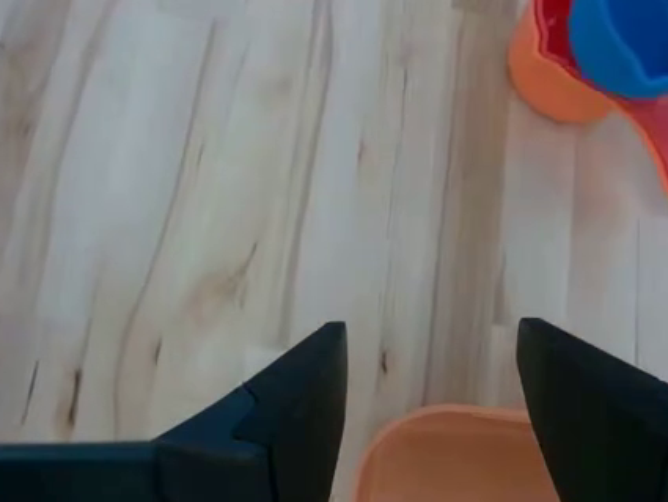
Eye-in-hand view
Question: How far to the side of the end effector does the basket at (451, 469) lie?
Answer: Right: 2.4 cm.

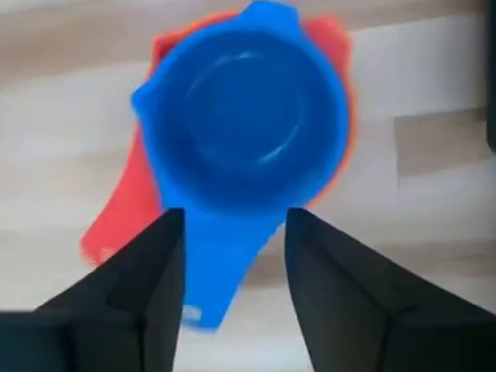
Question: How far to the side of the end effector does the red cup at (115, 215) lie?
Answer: Left: 4.8 cm.

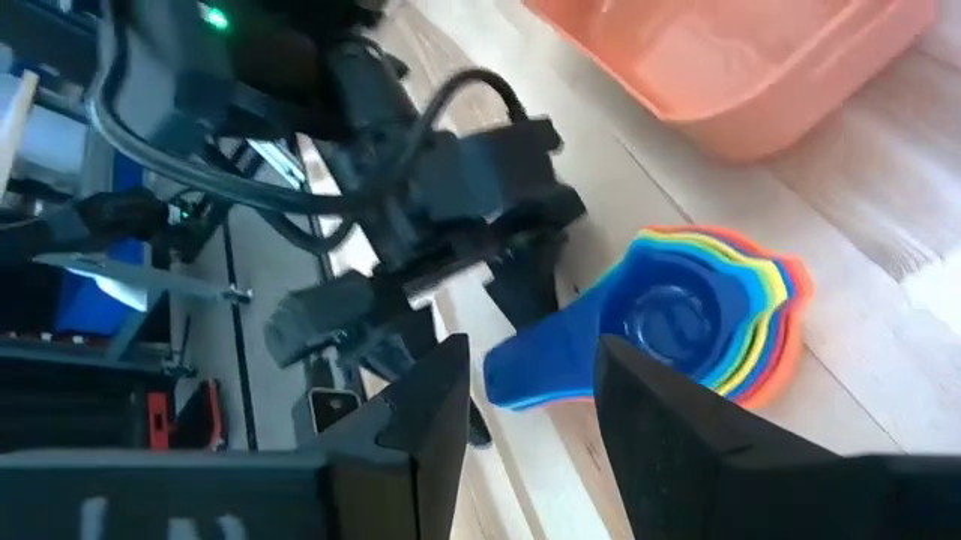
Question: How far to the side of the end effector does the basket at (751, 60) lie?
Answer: Right: 13.6 cm.

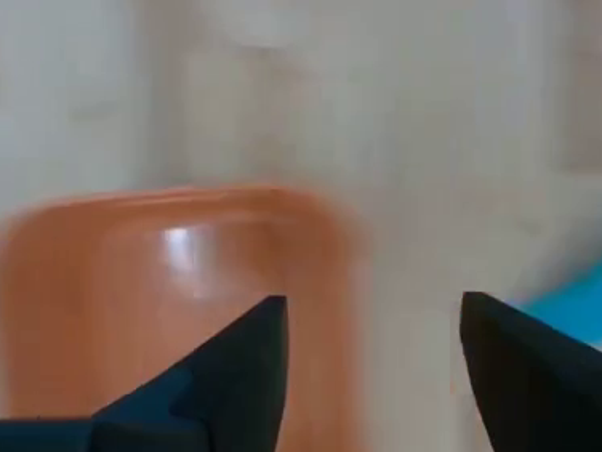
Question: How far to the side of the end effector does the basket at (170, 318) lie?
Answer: Left: 9.1 cm.

